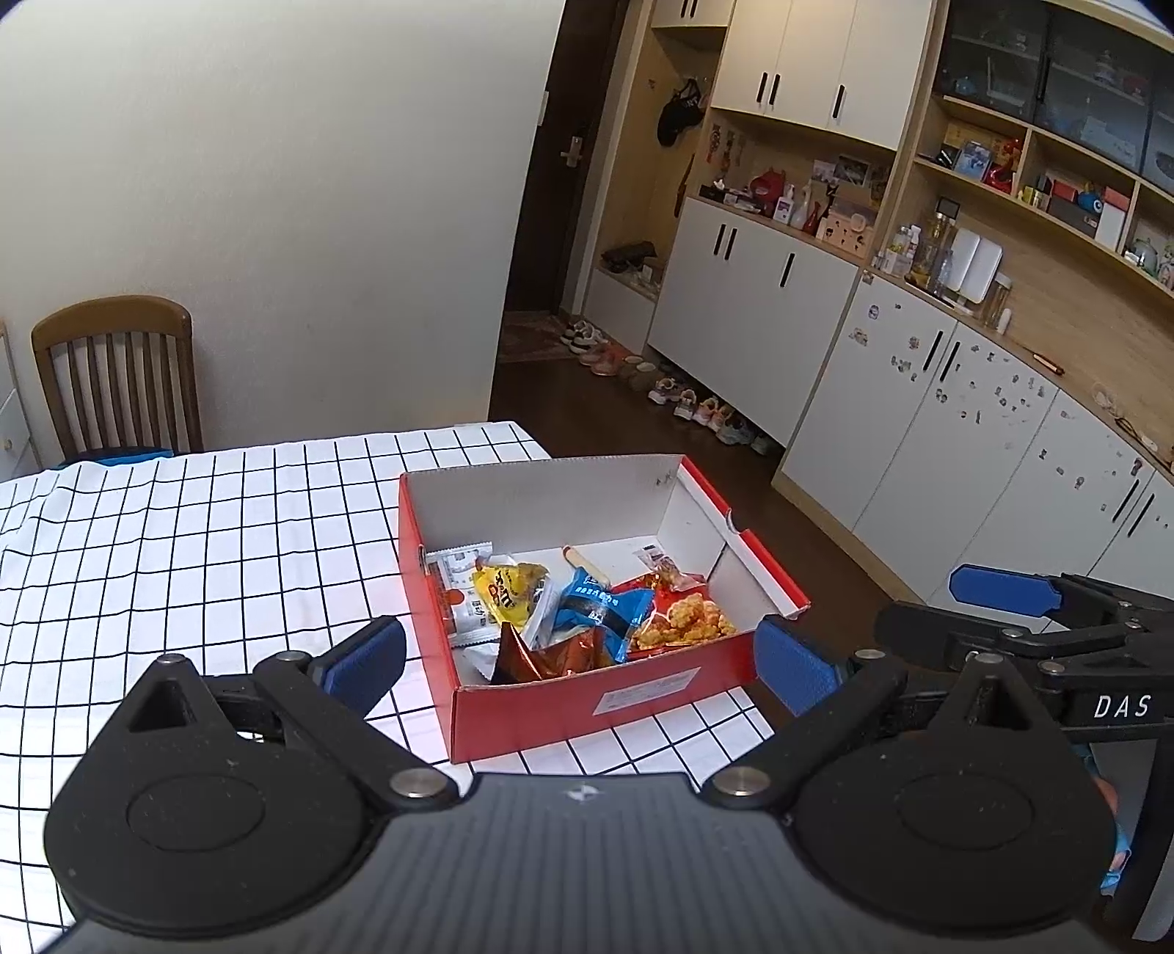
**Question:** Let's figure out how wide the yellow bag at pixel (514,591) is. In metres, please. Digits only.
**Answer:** 0.055

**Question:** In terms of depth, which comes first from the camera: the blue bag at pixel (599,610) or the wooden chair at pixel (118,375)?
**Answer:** blue bag

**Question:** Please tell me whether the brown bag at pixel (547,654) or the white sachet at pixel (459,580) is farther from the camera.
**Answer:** white sachet

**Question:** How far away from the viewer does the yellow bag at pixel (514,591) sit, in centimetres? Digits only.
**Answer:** 40.1

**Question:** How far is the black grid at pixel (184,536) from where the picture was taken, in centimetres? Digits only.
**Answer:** 42.9

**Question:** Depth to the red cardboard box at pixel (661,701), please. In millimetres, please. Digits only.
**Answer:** 388

